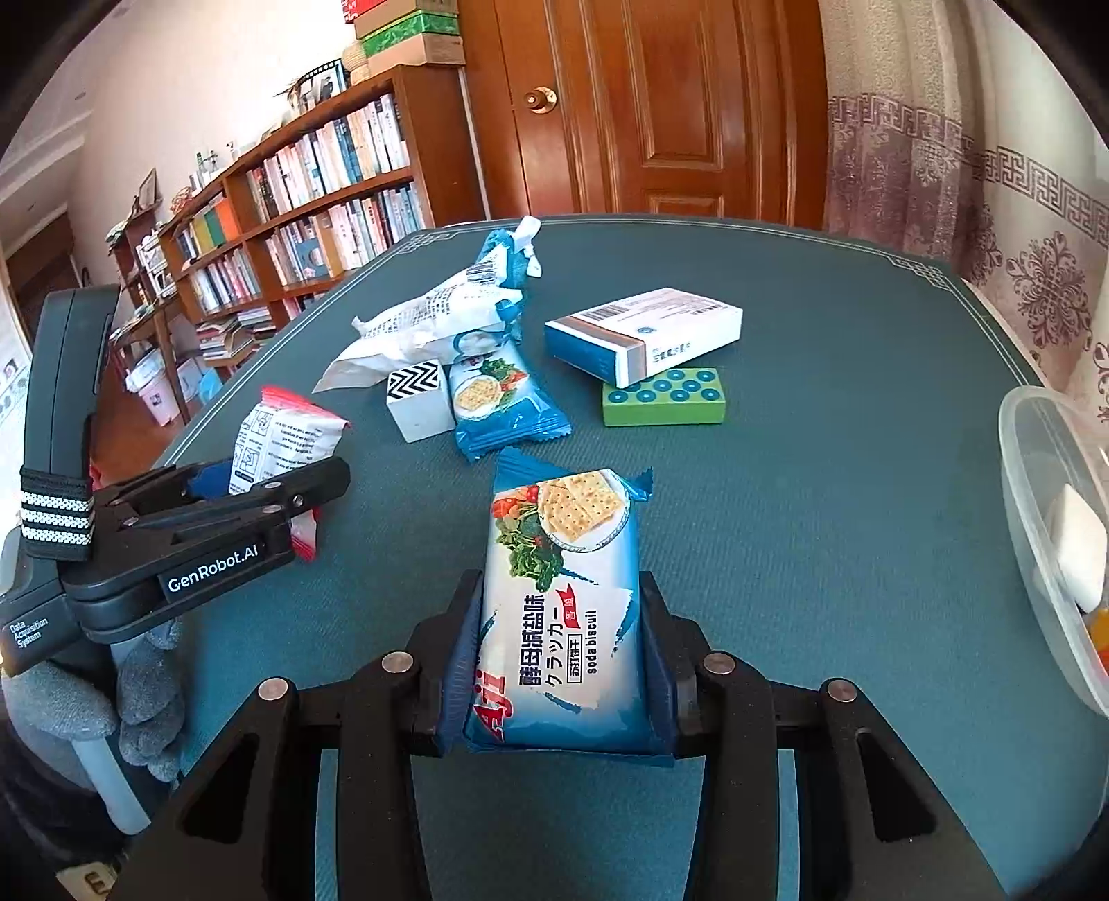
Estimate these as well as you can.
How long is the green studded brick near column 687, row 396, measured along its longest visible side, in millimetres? 60
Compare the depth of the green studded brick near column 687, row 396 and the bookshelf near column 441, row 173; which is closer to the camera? green studded brick
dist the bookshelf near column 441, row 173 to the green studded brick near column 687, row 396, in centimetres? 93.9
